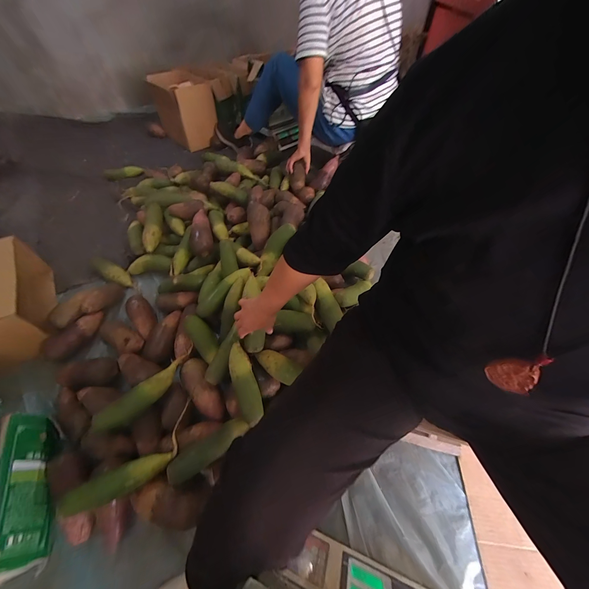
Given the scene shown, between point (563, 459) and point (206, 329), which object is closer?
point (563, 459)

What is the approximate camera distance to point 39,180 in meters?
1.26

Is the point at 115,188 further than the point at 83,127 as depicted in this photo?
No

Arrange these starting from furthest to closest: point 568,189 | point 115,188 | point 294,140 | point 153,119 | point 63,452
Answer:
point 153,119 > point 294,140 > point 115,188 > point 63,452 > point 568,189

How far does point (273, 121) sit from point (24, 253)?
1.29 meters

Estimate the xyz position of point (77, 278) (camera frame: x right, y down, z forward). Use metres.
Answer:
(-0.792, -0.059, 0.932)

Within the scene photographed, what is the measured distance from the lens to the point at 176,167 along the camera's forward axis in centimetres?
121.0

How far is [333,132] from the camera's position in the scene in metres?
1.07

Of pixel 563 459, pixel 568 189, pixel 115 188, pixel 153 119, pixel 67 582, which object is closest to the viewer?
pixel 568 189

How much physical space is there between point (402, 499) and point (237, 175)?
48.47 inches

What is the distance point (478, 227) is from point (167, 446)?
26.54 inches

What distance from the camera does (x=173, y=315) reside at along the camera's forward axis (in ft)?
2.58

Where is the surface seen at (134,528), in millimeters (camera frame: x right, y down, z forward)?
(-328, 479, 524)

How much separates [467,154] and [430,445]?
0.66 meters

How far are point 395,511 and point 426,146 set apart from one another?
2.213 ft

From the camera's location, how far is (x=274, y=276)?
1.575 ft

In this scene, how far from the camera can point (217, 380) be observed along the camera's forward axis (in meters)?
0.63

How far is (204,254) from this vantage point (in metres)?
0.89

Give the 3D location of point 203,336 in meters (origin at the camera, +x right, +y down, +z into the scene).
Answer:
(-0.248, 0.115, 0.694)

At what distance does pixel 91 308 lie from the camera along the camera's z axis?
773 millimetres

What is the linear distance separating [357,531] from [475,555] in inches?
8.88

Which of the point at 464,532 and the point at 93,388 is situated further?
the point at 93,388

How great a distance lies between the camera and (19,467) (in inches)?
19.95
